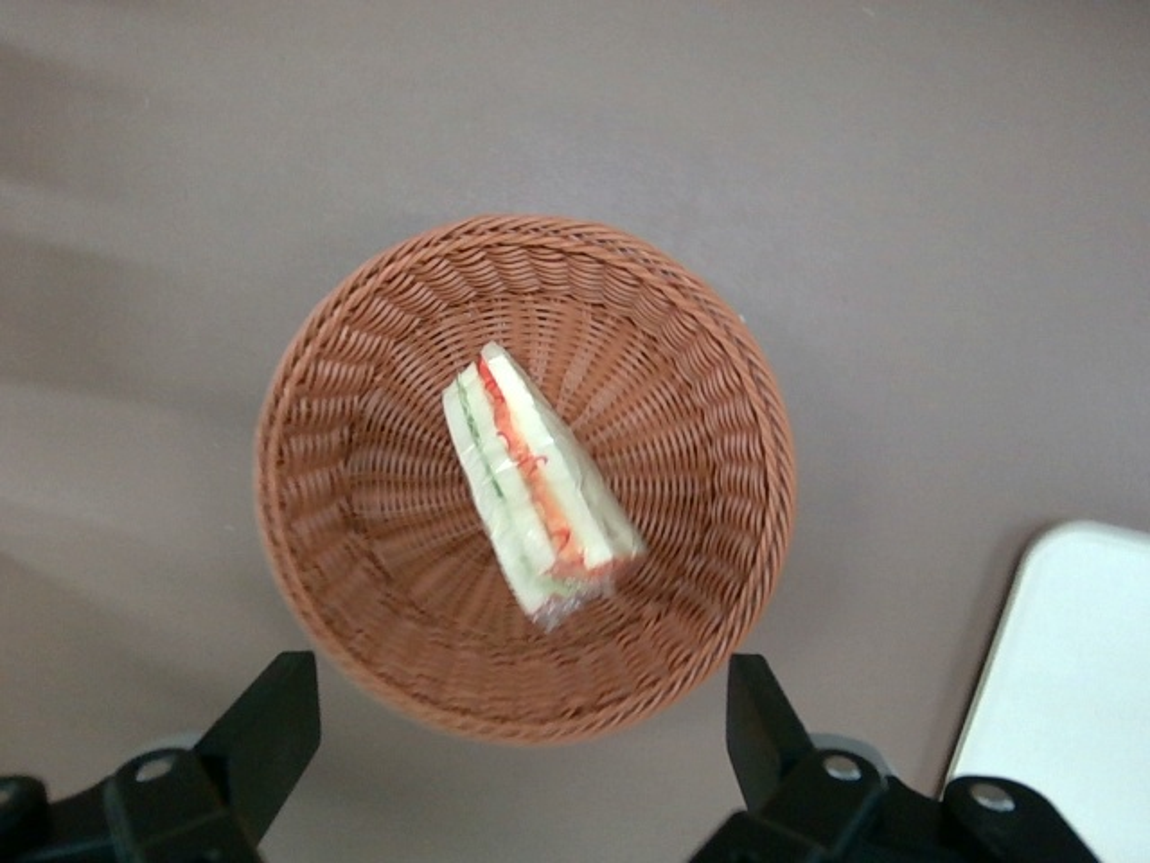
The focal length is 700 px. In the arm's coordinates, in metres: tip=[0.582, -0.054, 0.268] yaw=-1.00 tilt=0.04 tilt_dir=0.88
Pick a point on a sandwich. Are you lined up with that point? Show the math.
Sandwich: at (534, 484)
Going straight down, the gripper lands at: (555, 514)
Error right in the picture ≈ -0.010 m
Error up in the picture ≈ 0.011 m
Picture right, in the arm's axes = (cos(yaw), sin(yaw)) = (cos(-1.00), sin(-1.00)) = (0.540, -0.841)
Picture up, in the arm's axes = (-sin(yaw), cos(yaw)) = (0.841, 0.540)
Move = error right · picture right + error up · picture up = -0.010 · (0.540, -0.841) + 0.011 · (0.841, 0.540) = (0.004, 0.014) m
Target = tip + move = (0.582, -0.054) + (0.004, 0.014) = (0.586, -0.040) m
Distance to move = √(0.004² + 0.014²) = 0.015 m
Lined up (within 0.02 m)? 0.015 < 0.02, so yes
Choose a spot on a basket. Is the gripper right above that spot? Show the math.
Basket: at (360, 540)
Going straight down, the gripper lands at: (555, 514)
Error right in the picture ≈ -0.124 m
Error up in the picture ≈ -0.039 m
Picture right, in the arm's axes = (cos(yaw), sin(yaw)) = (cos(-1.00), sin(-1.00)) = (0.540, -0.841)
Picture up, in the arm's axes = (-sin(yaw), cos(yaw)) = (0.841, 0.540)
Move = error right · picture right + error up · picture up = -0.124 · (0.540, -0.841) + (-0.039) · (0.841, 0.540) = (-0.100, 0.083) m
Target = tip + move = (0.582, -0.054) + (-0.100, 0.083) = (0.482, 0.029) m
Distance to move = √((-0.100)² + 0.083²) = 0.130 m
Lined up (within 0.02 m)? 0.130 ≥ 0.02, so no
